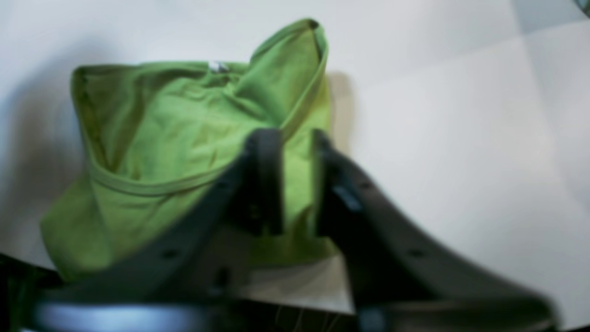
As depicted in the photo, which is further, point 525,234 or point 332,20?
point 332,20

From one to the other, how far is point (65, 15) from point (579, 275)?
57.4 centimetres

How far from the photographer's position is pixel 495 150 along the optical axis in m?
0.214

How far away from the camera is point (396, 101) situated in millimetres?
238

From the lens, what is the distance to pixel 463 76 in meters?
0.246

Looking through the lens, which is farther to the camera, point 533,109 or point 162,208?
point 533,109

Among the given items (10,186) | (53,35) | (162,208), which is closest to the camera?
(162,208)

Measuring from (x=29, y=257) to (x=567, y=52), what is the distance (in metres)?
0.530

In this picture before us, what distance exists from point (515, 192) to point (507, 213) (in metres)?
0.020

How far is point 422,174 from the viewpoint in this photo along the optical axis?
0.209 meters

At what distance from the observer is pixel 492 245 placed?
0.185 metres

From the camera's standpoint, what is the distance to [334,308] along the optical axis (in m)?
0.174

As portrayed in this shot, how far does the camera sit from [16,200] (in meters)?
0.218

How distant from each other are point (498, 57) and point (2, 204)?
1.598 ft

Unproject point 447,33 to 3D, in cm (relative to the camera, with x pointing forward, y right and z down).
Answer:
(27.0, 16.3, -14.3)

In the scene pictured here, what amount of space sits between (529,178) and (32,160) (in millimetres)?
439

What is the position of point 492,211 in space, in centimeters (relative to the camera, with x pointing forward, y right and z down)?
(19.4, 15.3, 3.5)

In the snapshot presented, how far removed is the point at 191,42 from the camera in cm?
28.3

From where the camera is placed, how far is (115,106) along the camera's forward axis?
20.5 cm

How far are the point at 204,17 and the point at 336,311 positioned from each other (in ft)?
1.083

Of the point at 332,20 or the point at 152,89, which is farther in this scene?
the point at 332,20

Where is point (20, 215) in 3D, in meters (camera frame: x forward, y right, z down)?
(0.212, -0.236, 0.042)

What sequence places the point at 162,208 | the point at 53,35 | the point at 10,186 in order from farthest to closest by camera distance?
the point at 53,35, the point at 10,186, the point at 162,208
